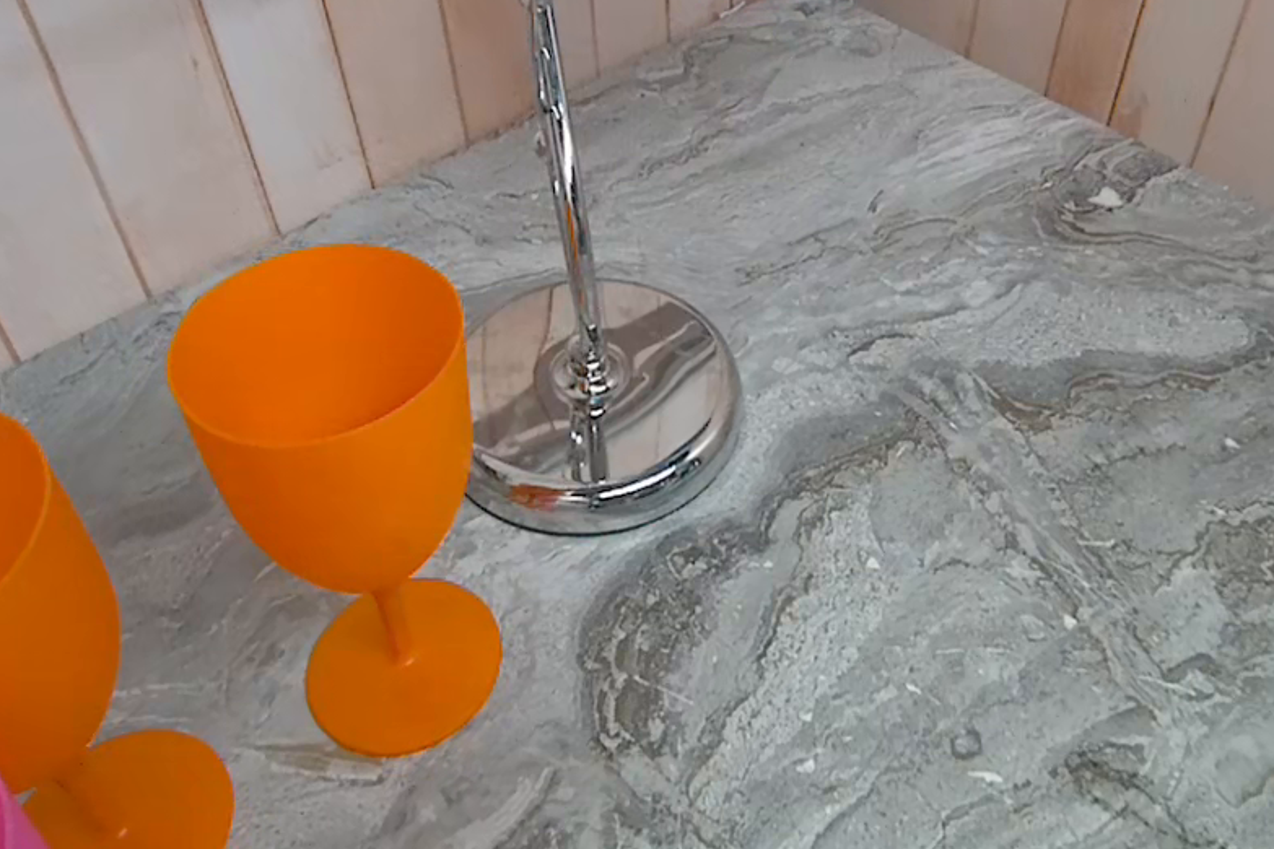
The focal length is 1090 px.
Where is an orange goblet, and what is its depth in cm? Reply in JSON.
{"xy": [316, 355], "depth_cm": 36.4}
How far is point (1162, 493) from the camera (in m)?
0.520
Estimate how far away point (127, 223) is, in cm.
58.4
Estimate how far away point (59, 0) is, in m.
0.517
